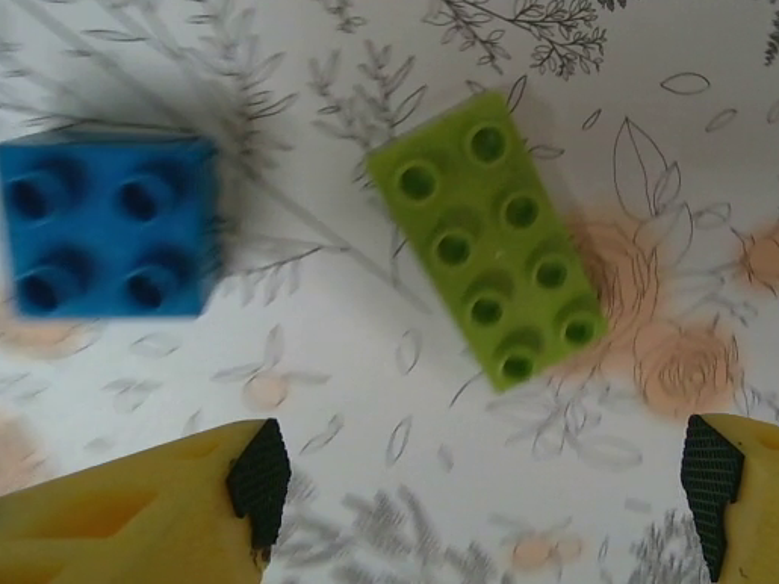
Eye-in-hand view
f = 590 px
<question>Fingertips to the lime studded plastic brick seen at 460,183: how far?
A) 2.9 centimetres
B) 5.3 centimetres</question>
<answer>B)</answer>
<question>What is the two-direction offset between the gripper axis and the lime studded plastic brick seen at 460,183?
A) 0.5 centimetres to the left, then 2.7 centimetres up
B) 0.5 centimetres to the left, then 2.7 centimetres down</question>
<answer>A)</answer>
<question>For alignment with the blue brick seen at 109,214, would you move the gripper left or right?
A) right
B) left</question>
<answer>B)</answer>
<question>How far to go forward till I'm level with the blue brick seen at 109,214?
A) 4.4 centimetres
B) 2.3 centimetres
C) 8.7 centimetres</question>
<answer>B)</answer>
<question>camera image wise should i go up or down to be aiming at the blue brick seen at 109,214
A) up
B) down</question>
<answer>A)</answer>
